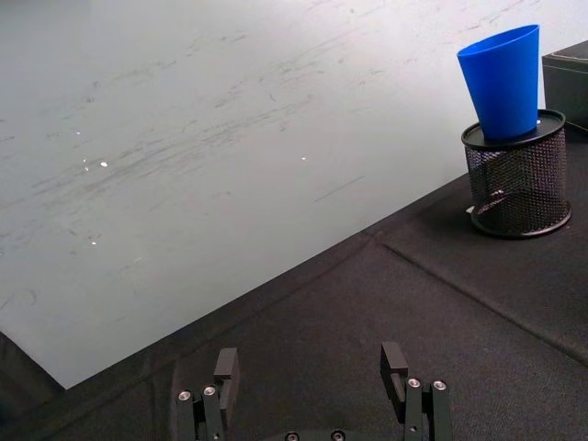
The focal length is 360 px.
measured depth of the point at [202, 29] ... 58 centimetres
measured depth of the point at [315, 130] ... 69 centimetres
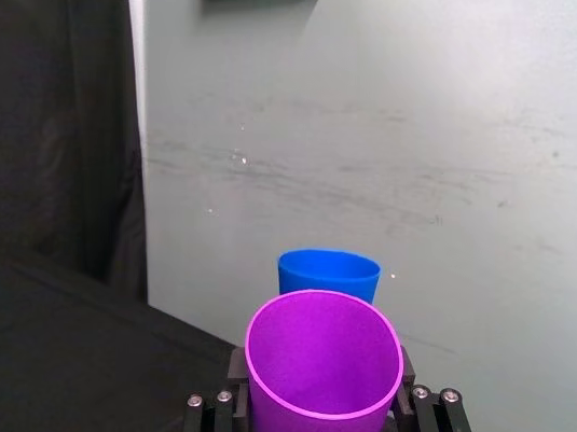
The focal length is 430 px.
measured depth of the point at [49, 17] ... 78 centimetres
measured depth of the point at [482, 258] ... 58 centimetres
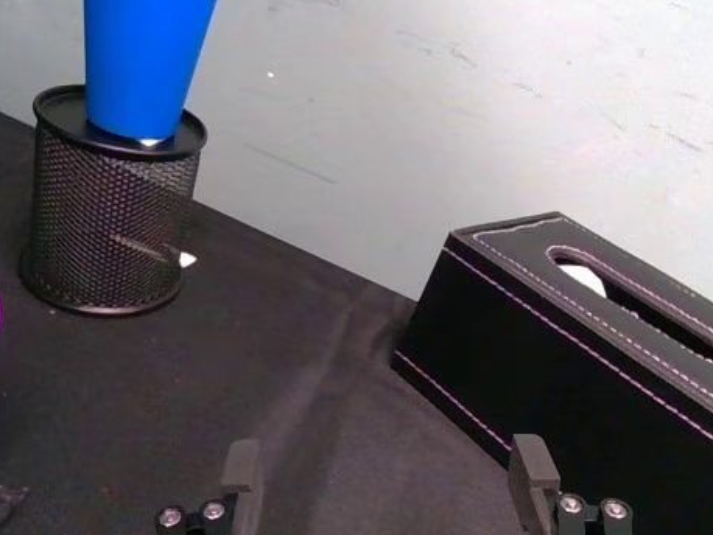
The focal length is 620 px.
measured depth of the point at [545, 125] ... 62 centimetres
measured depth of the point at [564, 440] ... 30 centimetres
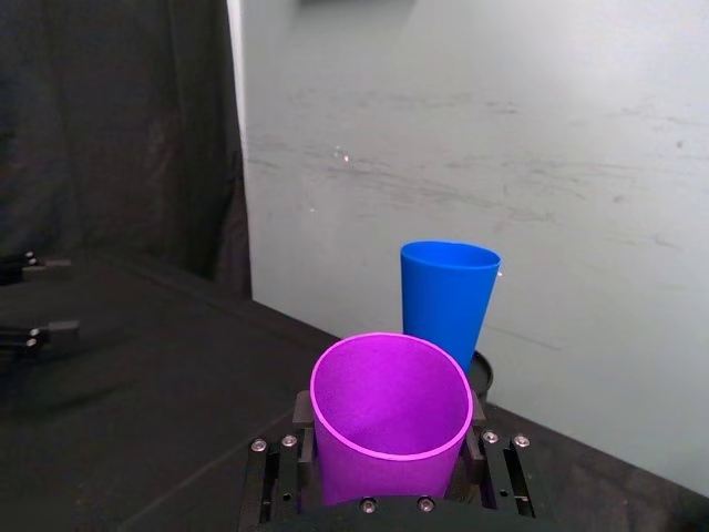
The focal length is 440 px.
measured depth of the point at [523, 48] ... 58 centimetres
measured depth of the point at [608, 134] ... 54 centimetres
